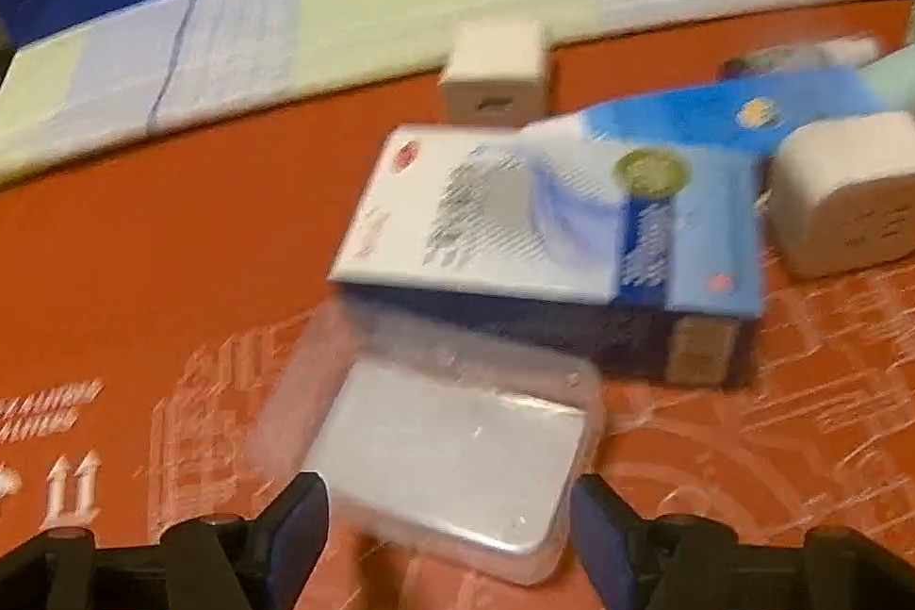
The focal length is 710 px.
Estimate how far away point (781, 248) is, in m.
0.212
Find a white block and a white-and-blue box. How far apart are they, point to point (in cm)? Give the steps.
White block: at (857, 188), depth ~ 17.9 cm
White-and-blue box: at (621, 256), depth ~ 18.1 cm
Difference across the image ~ 7.7 cm
Depth difference = 18.1 - 17.9 = 0.2 cm
Distance = sqrt(difference across the image**2 + depth difference**2) = sqrt(7.7**2 + 0.2**2) = 7.7 cm
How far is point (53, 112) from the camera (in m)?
0.340
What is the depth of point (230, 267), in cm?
25.7
